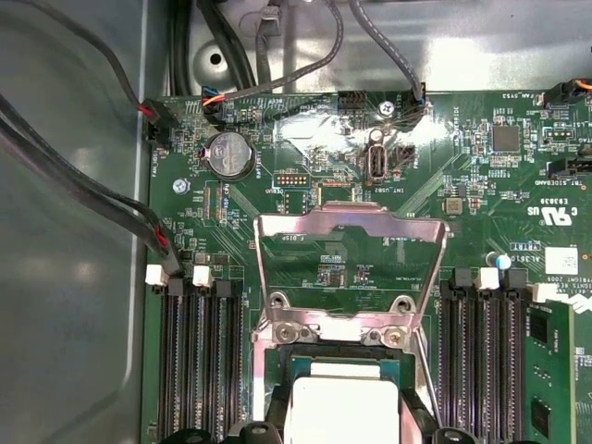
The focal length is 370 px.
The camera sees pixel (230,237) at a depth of 169mm.
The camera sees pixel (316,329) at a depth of 158mm.
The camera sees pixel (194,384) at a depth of 165mm.
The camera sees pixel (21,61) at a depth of 104mm.
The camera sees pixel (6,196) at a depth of 100mm.
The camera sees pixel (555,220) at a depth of 156mm.
